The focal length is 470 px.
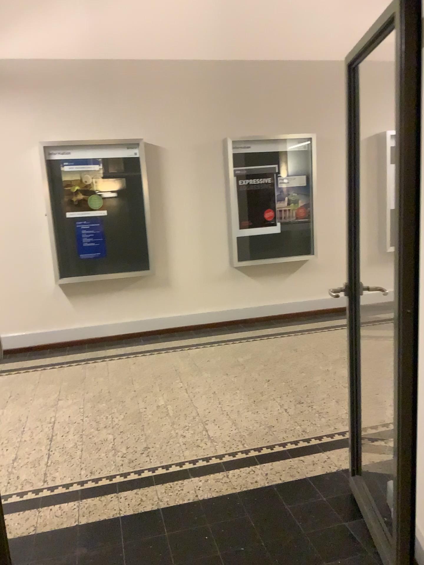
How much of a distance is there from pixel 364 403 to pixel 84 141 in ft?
12.5

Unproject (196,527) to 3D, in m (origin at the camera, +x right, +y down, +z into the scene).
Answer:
(-0.07, 1.17, 2.19)

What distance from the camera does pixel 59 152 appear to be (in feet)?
16.4

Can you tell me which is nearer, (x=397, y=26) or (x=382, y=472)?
(x=397, y=26)

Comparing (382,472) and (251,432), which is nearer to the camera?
(382,472)

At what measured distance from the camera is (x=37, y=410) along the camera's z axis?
354 centimetres

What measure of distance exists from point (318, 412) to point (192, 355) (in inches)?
65.5

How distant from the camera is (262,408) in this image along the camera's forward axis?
11.2 ft

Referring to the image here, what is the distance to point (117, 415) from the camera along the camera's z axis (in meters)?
3.41

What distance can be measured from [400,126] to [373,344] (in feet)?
7.43

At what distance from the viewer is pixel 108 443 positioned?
2.99 metres

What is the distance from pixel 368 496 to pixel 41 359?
11.6 feet

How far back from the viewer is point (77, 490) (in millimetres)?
2521

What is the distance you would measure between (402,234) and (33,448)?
2603mm

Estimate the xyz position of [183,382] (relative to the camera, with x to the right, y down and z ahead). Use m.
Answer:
(-0.24, 0.90, 3.99)

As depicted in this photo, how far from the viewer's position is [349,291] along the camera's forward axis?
2.26 meters

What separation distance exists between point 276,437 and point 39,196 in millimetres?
3481

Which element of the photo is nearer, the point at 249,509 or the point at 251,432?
the point at 249,509

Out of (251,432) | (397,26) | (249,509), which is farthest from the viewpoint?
(251,432)

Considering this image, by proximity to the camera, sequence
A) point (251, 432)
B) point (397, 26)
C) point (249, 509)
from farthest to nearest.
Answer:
point (251, 432) → point (249, 509) → point (397, 26)

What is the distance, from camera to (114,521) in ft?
7.46

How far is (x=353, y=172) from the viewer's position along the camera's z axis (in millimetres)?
2131

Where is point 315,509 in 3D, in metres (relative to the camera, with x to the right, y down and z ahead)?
(0.50, 1.12, 2.26)
